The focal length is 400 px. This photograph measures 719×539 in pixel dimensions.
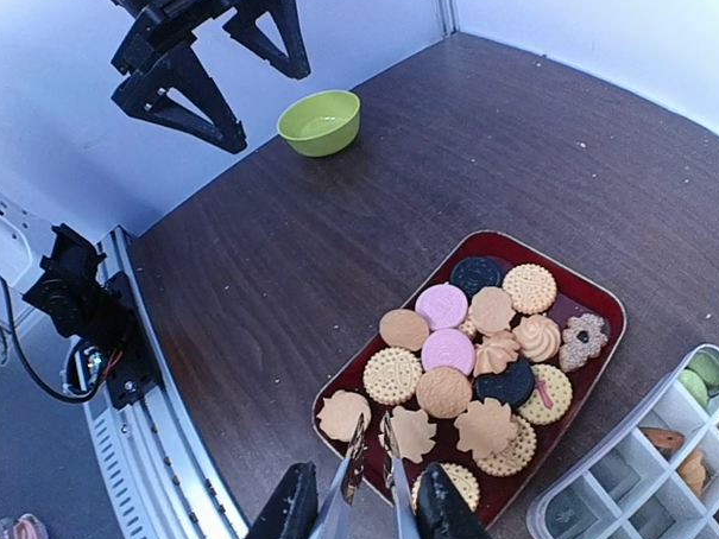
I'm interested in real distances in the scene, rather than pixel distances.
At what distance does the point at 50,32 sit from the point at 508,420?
2.104 ft

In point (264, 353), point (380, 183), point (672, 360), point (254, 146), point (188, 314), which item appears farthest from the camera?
point (254, 146)

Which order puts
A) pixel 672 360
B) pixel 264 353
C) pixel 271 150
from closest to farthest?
pixel 672 360
pixel 264 353
pixel 271 150

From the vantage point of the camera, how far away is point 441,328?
316mm

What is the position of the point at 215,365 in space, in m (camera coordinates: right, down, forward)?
(-0.143, 0.095, 0.376)

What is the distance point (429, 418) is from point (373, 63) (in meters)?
0.618

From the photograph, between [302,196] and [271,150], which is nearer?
[302,196]

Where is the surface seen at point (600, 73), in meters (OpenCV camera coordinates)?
(0.384, -0.312, 0.509)

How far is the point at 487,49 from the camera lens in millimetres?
608

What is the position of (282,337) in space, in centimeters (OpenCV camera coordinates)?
(-7.3, 6.5, 37.5)

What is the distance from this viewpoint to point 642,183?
14.54 inches

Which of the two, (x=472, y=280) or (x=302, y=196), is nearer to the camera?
(x=472, y=280)

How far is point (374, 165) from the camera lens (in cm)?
48.6

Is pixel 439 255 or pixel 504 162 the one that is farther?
pixel 504 162

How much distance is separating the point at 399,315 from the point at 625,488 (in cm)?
22.4

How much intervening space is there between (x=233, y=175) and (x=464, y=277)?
373 mm

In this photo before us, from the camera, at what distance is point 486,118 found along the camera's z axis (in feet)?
1.617

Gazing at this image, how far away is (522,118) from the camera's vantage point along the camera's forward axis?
1.565 ft

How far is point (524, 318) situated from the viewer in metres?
0.312

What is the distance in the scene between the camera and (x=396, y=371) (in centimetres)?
31.3

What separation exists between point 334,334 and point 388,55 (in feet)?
1.827

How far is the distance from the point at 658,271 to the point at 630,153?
17.3 cm

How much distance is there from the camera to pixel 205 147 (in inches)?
22.87
